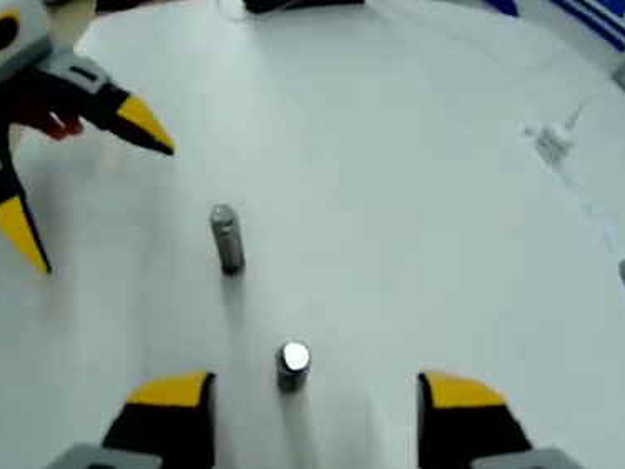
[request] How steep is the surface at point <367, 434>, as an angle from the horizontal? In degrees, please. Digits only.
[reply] 0
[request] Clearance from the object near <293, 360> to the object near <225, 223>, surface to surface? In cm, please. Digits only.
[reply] 6.7
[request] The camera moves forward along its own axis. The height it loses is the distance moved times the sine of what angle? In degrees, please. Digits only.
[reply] 55
